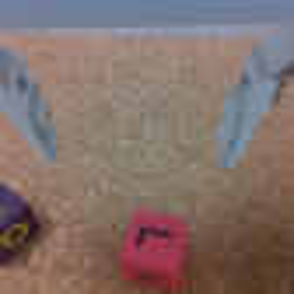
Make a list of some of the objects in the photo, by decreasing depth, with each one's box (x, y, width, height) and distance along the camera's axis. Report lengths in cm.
- purple letter cube: [0, 186, 38, 76]; 23.2 cm
- red letter cube: [119, 210, 70, 80]; 21.2 cm

